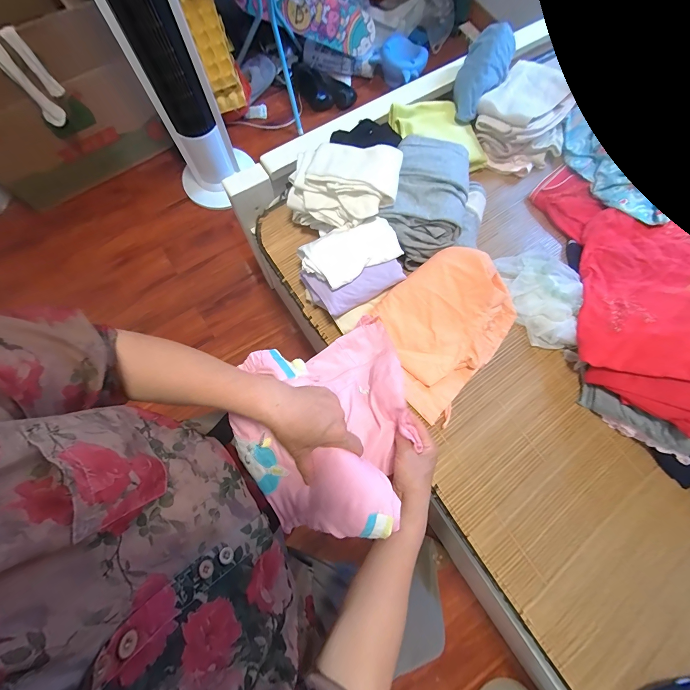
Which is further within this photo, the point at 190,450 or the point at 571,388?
the point at 571,388

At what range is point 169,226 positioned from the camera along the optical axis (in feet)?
3.814

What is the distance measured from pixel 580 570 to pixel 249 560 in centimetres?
62.0

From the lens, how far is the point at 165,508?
25.2 centimetres

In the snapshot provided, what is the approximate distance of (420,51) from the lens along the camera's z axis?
125.5 centimetres

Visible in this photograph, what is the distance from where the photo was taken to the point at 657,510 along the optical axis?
0.596 m

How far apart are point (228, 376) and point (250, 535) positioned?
158mm

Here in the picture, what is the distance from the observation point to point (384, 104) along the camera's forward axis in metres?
0.736

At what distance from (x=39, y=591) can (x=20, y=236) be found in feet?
5.186

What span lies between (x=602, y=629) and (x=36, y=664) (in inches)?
30.85

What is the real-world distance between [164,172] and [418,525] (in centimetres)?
158.1

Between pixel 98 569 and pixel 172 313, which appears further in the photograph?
pixel 172 313

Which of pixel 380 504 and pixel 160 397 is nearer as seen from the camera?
pixel 160 397

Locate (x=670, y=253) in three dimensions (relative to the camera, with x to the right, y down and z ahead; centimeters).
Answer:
(67.6, -19.1, 63.1)

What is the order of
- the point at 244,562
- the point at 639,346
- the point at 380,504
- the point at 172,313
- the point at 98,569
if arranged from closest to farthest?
the point at 98,569 → the point at 244,562 → the point at 380,504 → the point at 639,346 → the point at 172,313

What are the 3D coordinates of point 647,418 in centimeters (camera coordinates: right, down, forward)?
(56.8, 13.8, 57.1)

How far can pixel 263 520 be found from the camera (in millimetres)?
302

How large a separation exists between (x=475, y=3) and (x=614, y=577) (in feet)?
6.945

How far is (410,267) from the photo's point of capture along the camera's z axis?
691mm

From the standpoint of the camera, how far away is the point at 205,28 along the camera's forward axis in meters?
1.058

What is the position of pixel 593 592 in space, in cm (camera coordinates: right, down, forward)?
(44.1, 43.9, 54.0)

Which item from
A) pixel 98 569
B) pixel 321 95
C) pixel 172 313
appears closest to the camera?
pixel 98 569

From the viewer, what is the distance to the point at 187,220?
3.839 feet
